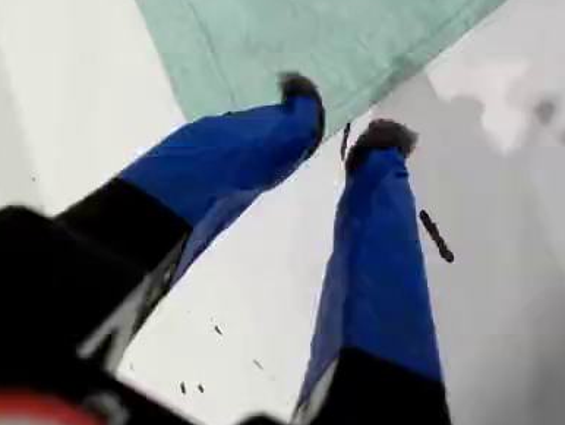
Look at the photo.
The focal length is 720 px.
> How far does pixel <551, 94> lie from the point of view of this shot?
6.2 inches
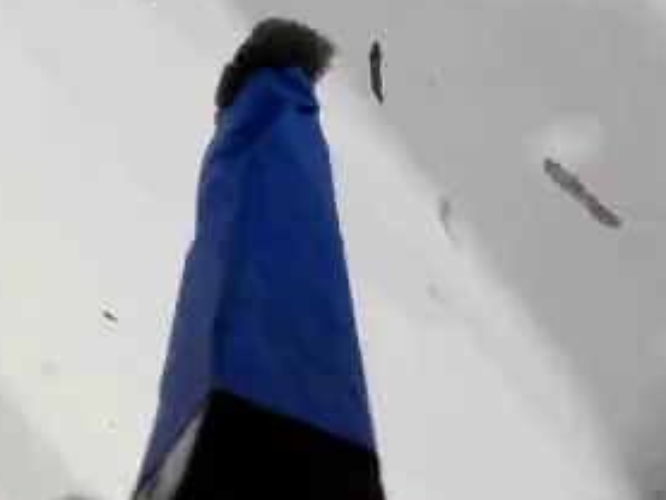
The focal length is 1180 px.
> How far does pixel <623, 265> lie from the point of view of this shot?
7.8 inches
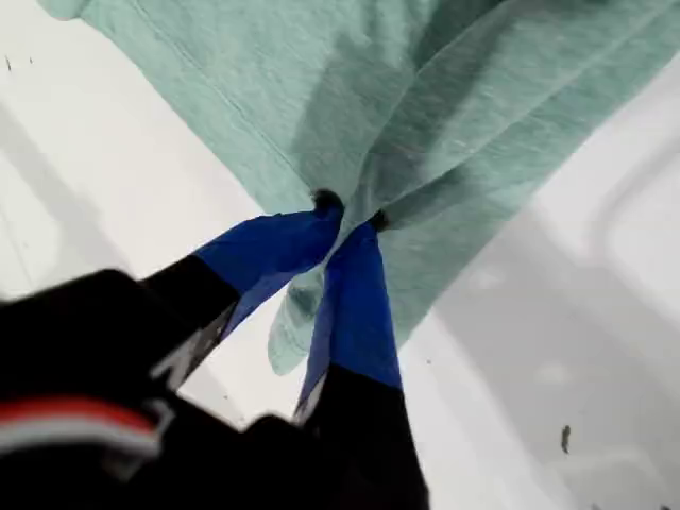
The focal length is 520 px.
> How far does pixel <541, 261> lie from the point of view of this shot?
6.1 inches
